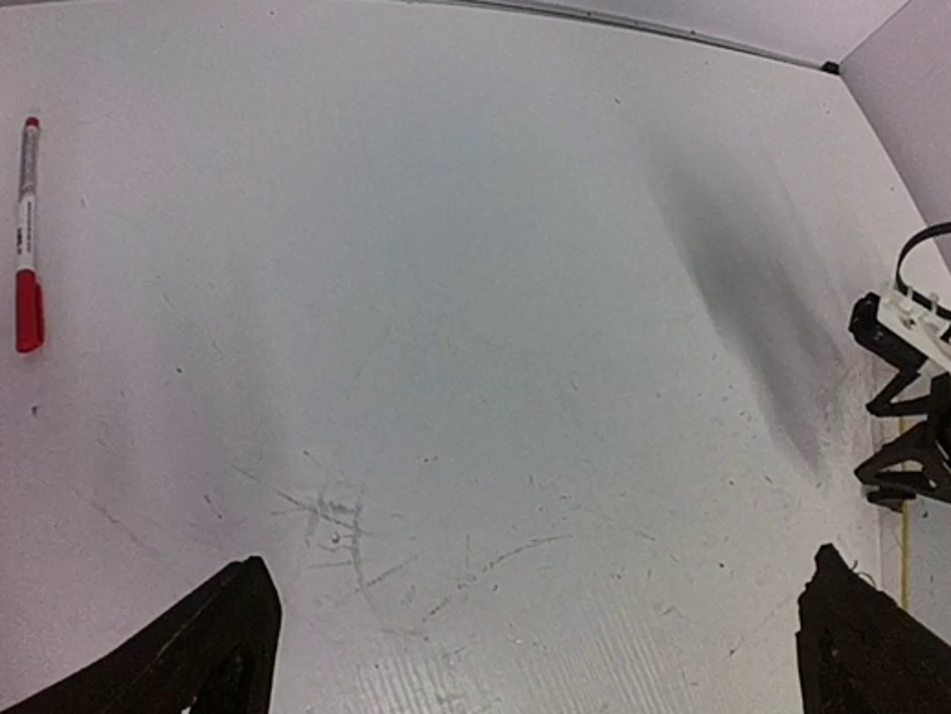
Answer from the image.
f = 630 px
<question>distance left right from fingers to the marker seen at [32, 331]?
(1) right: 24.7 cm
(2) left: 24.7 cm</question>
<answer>(2)</answer>
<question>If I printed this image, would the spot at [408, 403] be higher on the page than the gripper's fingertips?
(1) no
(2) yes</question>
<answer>(2)</answer>
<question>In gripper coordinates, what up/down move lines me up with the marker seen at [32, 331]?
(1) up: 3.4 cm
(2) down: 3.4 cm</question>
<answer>(2)</answer>
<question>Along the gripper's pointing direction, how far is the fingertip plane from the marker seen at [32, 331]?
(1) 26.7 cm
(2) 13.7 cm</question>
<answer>(2)</answer>
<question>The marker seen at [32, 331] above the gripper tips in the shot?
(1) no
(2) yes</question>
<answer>(2)</answer>
